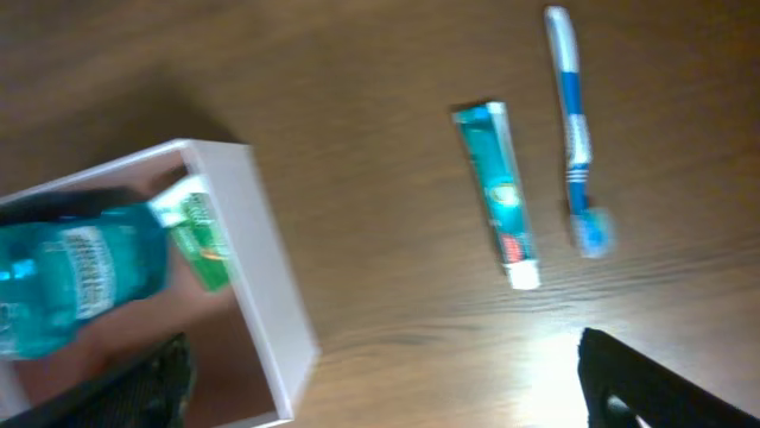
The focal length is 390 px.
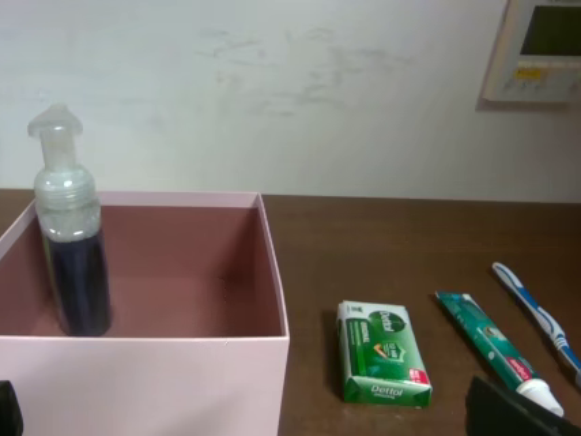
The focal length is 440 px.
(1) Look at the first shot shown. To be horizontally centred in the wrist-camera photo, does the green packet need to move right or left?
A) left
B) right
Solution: B) right
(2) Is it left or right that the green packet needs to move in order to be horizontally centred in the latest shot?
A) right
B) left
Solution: B) left
